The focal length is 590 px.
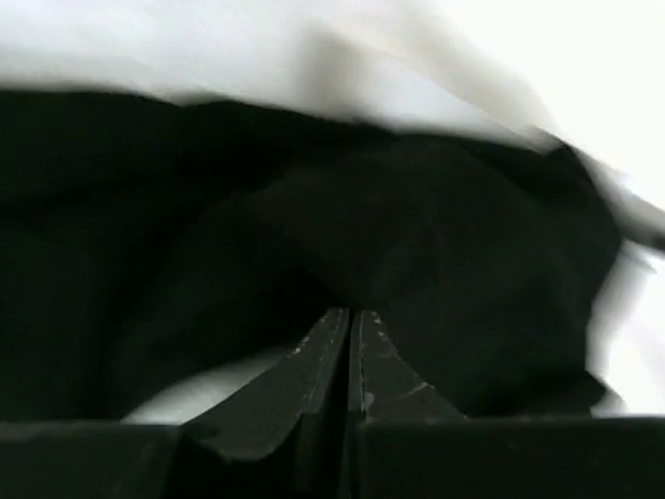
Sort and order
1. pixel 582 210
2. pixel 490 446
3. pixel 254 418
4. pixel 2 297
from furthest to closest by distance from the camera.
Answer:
1. pixel 582 210
2. pixel 2 297
3. pixel 254 418
4. pixel 490 446

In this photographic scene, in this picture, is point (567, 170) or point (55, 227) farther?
point (567, 170)

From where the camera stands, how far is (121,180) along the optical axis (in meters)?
0.265

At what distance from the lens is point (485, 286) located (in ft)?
0.916

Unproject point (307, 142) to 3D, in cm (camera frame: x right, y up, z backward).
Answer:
(-1.1, 5.0, -28.1)

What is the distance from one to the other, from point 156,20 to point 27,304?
0.125 meters

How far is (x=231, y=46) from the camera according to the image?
10.17 inches

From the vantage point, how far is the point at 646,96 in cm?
38.7

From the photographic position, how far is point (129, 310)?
253 millimetres

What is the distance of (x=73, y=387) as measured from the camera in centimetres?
25.0

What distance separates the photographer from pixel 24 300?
9.70 inches

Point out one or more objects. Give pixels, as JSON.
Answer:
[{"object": "black cloth", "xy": [425, 220]}]

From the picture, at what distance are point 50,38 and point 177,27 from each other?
47 millimetres

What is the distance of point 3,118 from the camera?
0.785 ft

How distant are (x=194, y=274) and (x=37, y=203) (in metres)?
0.072

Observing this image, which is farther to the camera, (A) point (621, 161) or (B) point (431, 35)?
(A) point (621, 161)

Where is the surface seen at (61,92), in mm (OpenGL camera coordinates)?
(-107, 62, -244)
